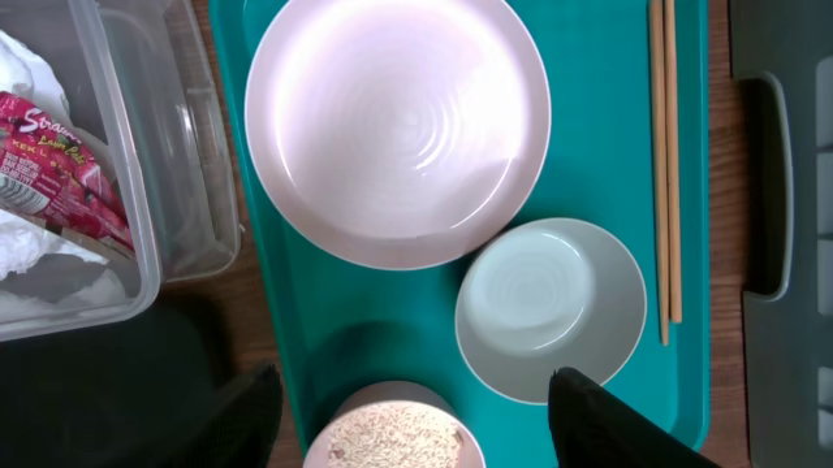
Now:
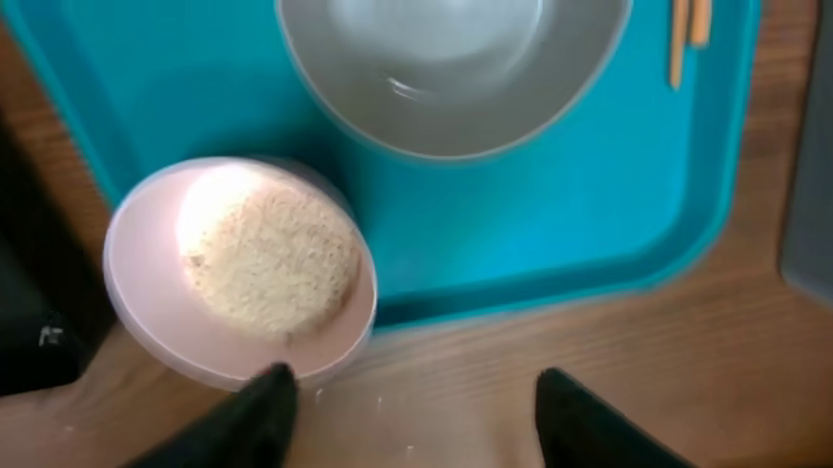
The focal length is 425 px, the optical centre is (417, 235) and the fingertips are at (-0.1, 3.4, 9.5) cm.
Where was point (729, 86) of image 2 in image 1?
[698, 347]
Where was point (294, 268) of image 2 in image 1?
[413, 462]
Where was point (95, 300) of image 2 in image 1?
out of view
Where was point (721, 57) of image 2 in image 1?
[691, 330]
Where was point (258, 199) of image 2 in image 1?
[391, 410]
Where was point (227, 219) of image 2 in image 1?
[366, 423]
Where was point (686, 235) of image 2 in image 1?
[683, 438]
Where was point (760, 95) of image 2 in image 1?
[717, 348]
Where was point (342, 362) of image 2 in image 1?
out of view
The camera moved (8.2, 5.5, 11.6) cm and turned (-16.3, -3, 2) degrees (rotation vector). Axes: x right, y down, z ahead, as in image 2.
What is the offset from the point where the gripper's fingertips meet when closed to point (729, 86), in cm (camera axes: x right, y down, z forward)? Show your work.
In image 1: (698, 347)
Lens distortion: small
Without the rotation = (698, 347) rotated by (16.3, 3, -2) degrees = (724, 215)
Parallax in y = 215 − 86 = 129 px
Pixels from centre = 215 − 235 = -20 px
Depth = (focal length × move down − pixels from centre × move ahead) / parallax = (425 × 5.5 − (-20) × 11.6) / 129 = (2337.5 − (-232)) / 129 = 2569.5 / 129 = 19.9 cm
Right of the camera ≈ 14.9 cm
Down from the camera ≈ -7.1 cm
Offset = (right, down, depth) − fingertips = (14.9, -7.1, 19.9) − (-0.1, 3.4, 9.5) = (15.0, -10.5, 10.4) cm
Would closing now pinch that exact spot? no
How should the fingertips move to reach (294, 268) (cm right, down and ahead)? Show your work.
In image 1: (413, 462)
Lens distortion: small
Without the rotation = (413, 462) rotated by (16.3, 3, -2) degrees = (440, 324)
Parallax in x = 440 − 294 = 146 px
Pixels from centre = 440 − 417 = 23 px
Depth = (focal length × move right − pixels from centre × move ahead) / parallax = (425 × 8.2 − 23 × 11.6) / 146 = (3485 − 266.8) / 146 = 3218.2 / 146 = 22.0 cm
Right of the camera = (x − centre x) × depth / focal length = (294 − 417) × 22.0 / 425 = -6.4 cm
Down from the camera = (y − centre y) × depth / focal length = (268 − 235) × 22.0 / 425 = 1.7 cm
Offset = (right, down, depth) − fingertips = (-6.4, 1.7, 22.0) − (-0.1, 3.4, 9.5) = (-6.3, -1.7, 12.5) cm
Would closing now pinch that exact spot? no
